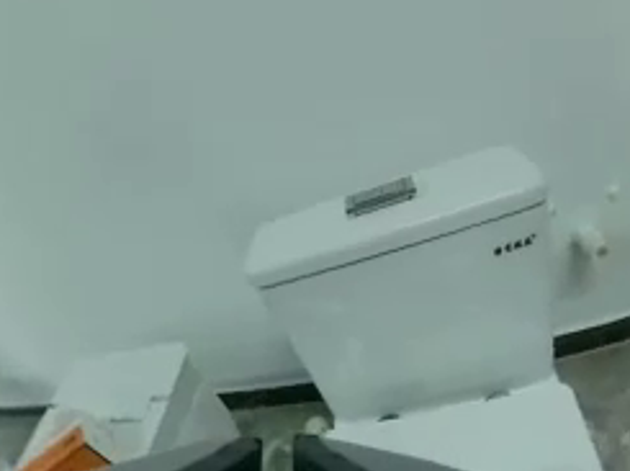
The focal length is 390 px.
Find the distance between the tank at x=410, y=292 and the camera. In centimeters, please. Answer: 44.8 centimeters
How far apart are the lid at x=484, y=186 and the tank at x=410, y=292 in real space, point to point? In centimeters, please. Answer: 14.9 centimeters
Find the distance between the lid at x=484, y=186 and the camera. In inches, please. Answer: 15.6 inches
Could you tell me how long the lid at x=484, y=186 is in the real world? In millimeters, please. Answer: 360 millimeters
